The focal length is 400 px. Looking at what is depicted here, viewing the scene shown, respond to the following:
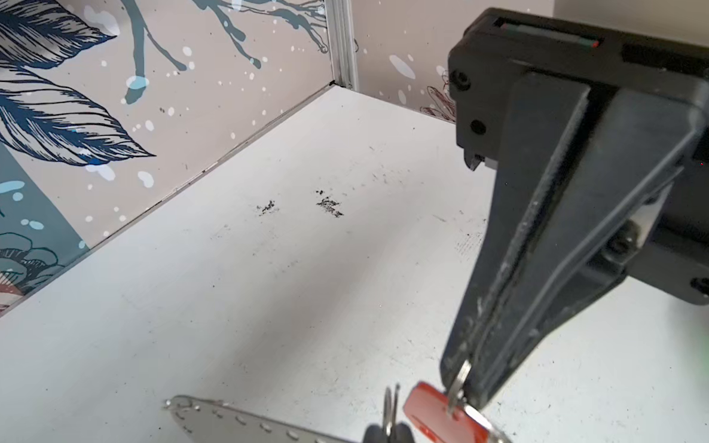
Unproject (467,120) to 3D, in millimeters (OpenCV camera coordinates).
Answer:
(41, -34, 142)

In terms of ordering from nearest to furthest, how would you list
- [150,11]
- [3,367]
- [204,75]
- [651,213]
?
[651,213], [3,367], [150,11], [204,75]

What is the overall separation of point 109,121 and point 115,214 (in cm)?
12.9

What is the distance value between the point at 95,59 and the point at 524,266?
618 mm

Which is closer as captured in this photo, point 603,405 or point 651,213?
point 651,213

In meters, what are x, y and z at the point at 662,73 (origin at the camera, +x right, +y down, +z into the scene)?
(0.078, -0.035, 0.096)

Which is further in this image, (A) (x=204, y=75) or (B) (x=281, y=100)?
(B) (x=281, y=100)

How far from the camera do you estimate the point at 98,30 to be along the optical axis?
53.3 cm

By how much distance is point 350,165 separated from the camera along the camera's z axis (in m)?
0.663

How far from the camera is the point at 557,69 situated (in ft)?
0.347

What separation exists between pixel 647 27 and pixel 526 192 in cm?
5.6

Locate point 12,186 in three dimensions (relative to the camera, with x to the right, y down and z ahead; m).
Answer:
(-0.411, -0.040, 0.520)

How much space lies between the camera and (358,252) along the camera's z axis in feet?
1.750

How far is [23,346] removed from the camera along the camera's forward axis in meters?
0.486

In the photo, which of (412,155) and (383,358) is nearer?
(383,358)

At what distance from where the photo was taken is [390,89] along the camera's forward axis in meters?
0.863

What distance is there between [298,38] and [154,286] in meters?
0.501

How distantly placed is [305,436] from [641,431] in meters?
0.389

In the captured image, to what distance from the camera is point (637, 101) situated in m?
0.093

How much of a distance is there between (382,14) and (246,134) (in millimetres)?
335

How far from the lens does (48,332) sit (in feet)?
1.622

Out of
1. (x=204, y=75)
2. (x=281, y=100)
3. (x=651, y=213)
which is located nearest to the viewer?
(x=651, y=213)

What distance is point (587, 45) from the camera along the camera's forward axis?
0.107 metres
